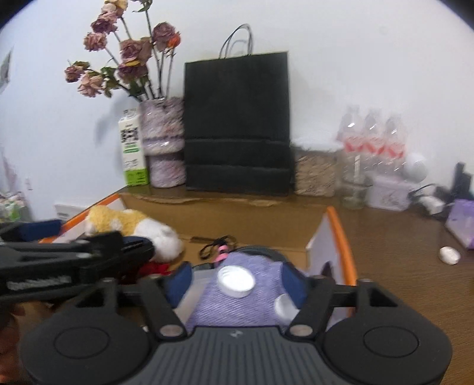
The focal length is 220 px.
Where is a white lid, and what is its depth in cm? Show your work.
Pixel: (236, 281)
Edges: (217, 281), (255, 281)
Span in the image = 255 - 217 = 38 px
Actual span: about 3.1 cm
Distance = focal length * actual span / span in the image = 220 * 3.1 / 38 = 17.9 cm
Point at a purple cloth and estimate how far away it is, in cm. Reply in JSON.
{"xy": [216, 309], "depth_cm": 15.5}
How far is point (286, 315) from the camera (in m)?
0.156
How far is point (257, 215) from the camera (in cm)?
29.2
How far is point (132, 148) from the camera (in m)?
0.574
